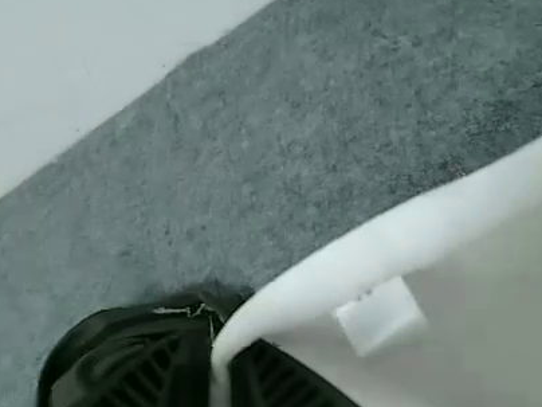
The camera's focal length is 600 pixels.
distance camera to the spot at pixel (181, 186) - 0.429 m
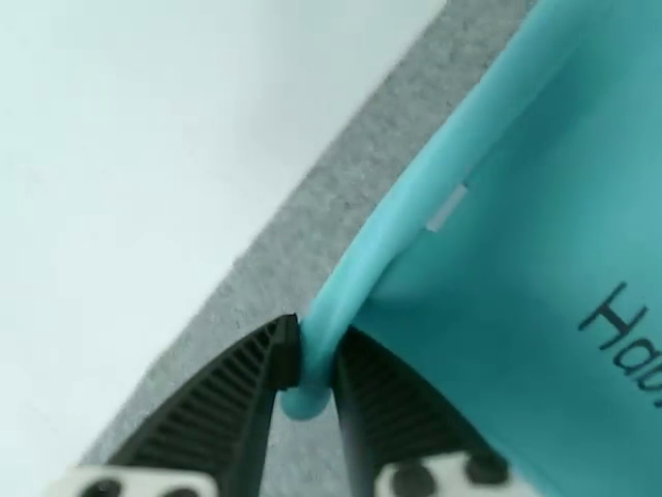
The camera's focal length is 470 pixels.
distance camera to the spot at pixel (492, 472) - 0.075 m
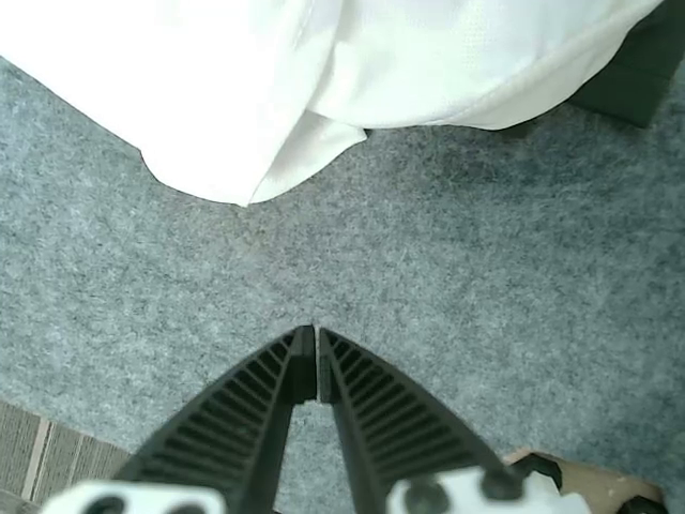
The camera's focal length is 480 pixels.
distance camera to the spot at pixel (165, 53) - 0.131 m
